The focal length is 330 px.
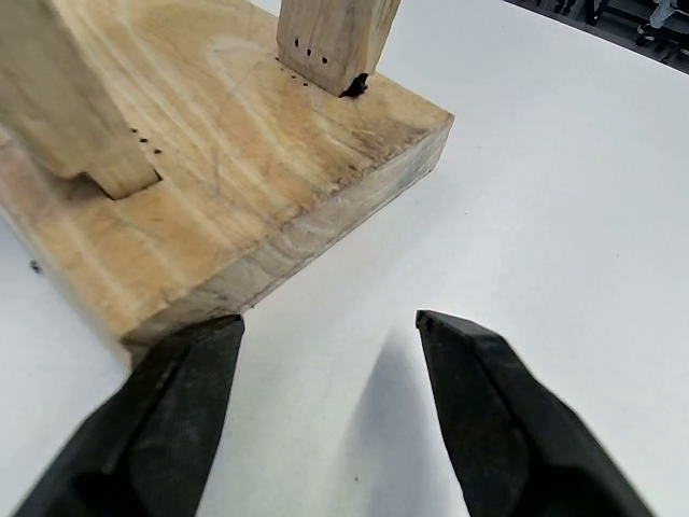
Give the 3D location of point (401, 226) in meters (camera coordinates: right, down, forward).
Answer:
(0.027, -0.026, 0.144)

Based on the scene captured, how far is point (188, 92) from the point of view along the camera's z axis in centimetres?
12.4

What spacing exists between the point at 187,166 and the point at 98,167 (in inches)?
1.01

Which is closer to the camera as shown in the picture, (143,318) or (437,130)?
(143,318)

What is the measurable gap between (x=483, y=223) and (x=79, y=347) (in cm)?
16.0

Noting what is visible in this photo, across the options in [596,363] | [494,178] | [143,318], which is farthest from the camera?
[494,178]

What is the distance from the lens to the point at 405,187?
154mm

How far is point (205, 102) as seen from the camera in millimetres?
121

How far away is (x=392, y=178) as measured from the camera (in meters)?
0.137

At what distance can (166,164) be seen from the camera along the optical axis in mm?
102

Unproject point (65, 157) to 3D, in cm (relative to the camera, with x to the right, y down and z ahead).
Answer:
(-6.7, -3.2, 8.0)

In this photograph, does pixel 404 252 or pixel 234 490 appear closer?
pixel 234 490

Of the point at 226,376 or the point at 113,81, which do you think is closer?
the point at 226,376

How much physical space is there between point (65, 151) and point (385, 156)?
0.321ft

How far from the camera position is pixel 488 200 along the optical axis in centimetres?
15.6

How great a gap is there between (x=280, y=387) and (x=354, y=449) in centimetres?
2.8

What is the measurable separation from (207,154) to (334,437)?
97mm

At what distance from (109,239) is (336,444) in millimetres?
84

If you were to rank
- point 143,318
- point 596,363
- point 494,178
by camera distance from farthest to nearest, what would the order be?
point 494,178 → point 596,363 → point 143,318

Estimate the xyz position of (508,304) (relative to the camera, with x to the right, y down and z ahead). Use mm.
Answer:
(66, 7, 128)

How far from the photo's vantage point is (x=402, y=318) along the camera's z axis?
118mm

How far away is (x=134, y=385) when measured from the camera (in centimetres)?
6.1

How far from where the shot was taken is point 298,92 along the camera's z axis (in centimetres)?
14.2
